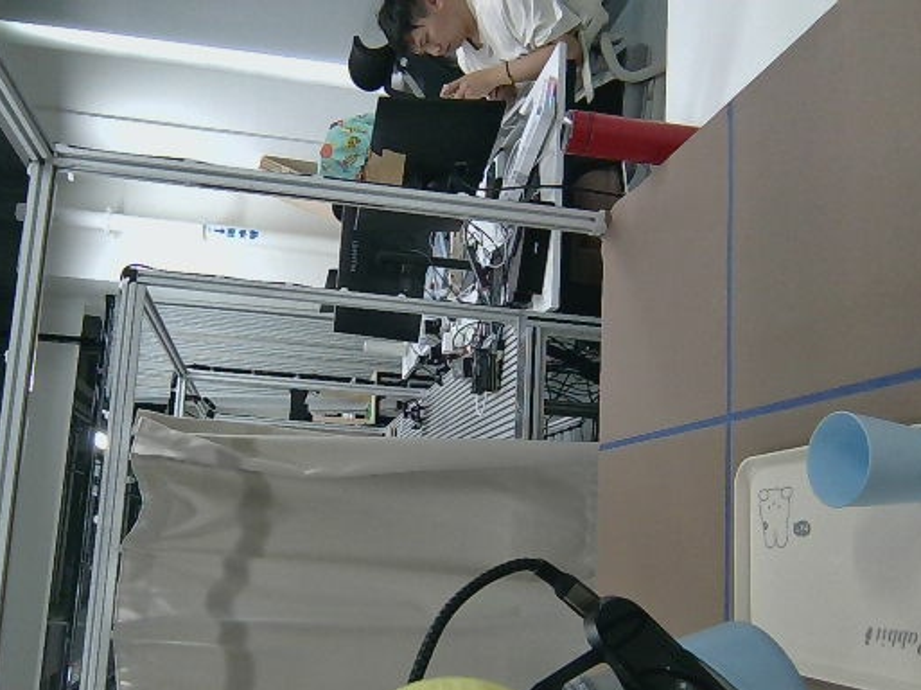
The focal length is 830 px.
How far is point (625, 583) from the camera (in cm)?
123.8
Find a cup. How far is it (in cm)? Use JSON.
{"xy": [866, 459], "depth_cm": 65.7}
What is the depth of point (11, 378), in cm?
123.6
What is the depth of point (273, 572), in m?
1.86
